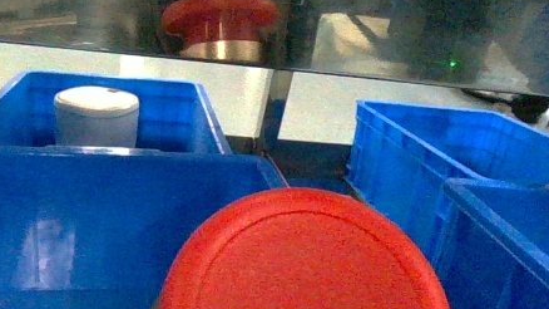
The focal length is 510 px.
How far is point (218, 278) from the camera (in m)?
0.07
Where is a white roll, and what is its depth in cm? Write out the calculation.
Pixel: (95, 116)
Opposite edges: (55, 115), (138, 117)
Size in the image = √((138 - 55)² + (117 - 115)²) = 83 px
Physical size ≈ 13.7 cm
Distance = focal length × physical size / size in the image = 510 × 13.7 / 83 = 84.2 cm
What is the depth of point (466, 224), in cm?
56.3
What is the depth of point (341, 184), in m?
1.04
